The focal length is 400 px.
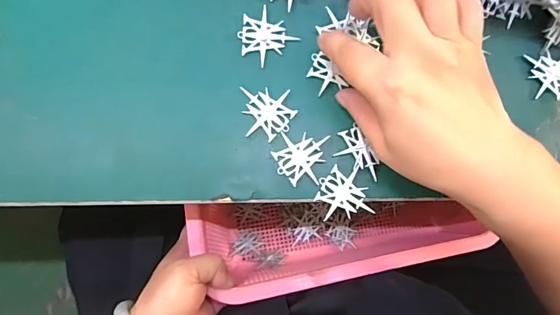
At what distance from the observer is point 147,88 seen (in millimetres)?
278

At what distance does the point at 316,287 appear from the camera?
0.336 m

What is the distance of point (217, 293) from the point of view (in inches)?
12.93

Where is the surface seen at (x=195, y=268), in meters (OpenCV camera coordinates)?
(-0.064, 0.084, 0.311)

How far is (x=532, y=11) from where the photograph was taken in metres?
0.267

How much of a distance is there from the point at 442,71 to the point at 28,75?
25.7 cm

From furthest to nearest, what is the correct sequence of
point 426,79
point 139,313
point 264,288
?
point 264,288, point 139,313, point 426,79

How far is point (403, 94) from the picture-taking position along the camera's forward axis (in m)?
0.200

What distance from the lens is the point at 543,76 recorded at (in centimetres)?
27.4

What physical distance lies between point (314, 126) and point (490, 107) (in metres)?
0.112

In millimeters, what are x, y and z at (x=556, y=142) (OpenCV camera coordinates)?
(204, -11, 273)

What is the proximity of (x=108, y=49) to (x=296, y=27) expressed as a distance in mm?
127

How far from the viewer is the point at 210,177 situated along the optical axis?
10.64 inches

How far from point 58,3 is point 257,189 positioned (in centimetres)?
18.1

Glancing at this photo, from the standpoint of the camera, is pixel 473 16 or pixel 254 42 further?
pixel 254 42

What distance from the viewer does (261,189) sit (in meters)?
0.268

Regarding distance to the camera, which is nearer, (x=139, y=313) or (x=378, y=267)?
(x=139, y=313)

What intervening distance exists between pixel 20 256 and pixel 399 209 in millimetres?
898

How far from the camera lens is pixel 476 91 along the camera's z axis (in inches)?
8.16

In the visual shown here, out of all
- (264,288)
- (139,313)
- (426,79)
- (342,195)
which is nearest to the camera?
(426,79)

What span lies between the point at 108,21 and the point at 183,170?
0.113 meters

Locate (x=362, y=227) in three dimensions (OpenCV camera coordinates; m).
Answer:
(0.092, 0.078, 0.434)

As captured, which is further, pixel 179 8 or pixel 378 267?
pixel 378 267
